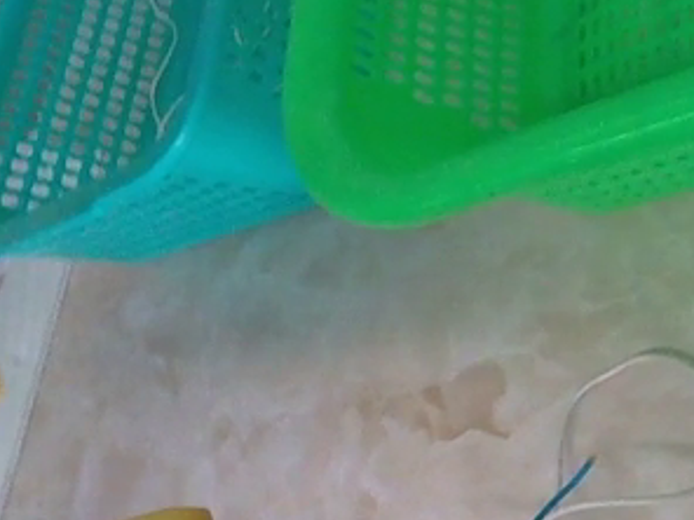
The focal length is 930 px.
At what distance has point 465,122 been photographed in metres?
0.312

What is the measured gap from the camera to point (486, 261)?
34.0 cm

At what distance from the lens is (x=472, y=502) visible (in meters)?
0.311

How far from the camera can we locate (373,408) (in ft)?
1.187

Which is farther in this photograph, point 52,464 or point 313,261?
point 52,464

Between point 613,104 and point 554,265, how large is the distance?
5.09 inches

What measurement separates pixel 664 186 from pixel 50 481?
408mm

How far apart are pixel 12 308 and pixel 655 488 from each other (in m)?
0.443

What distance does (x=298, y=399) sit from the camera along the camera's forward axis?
1.309 feet

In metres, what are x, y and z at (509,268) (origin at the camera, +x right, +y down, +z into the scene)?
(0.059, 0.003, 0.330)

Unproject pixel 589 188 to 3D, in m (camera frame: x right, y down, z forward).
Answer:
(0.072, -0.021, 0.265)

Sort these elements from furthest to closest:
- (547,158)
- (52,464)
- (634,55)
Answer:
1. (52,464)
2. (634,55)
3. (547,158)

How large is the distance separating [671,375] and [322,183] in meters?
0.117

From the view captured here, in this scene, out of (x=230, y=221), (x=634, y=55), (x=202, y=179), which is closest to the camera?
(x=634, y=55)

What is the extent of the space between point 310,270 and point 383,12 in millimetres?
148

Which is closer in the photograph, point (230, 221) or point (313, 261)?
point (313, 261)

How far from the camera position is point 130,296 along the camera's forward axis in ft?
1.796

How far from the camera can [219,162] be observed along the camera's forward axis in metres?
0.354

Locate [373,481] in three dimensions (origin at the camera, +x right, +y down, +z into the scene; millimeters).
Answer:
(11, 82, 349)

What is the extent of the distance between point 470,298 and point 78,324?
32.2 centimetres

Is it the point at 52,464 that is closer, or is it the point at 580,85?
the point at 580,85

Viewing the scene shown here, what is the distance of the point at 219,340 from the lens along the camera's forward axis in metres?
0.460

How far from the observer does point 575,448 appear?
0.286 m
